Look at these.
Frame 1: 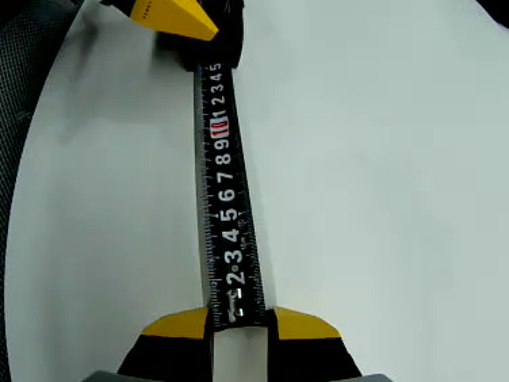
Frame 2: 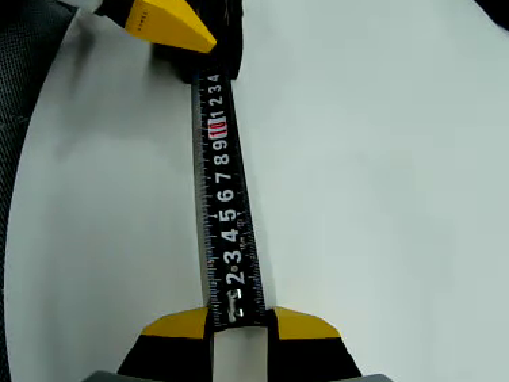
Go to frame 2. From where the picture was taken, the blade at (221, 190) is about 5.3in away.
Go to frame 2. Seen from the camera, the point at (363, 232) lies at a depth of 5.7in.
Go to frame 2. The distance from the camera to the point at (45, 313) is 4.9in.
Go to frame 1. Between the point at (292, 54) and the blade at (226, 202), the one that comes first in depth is the blade at (226, 202).
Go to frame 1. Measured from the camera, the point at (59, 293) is 5.1in away.
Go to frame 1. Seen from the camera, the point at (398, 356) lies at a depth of 4.8in.
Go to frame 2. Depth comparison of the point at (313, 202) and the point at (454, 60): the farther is the point at (454, 60).
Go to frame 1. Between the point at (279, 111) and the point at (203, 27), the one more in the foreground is the point at (203, 27).
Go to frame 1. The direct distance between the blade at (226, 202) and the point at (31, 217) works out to 5.2in.
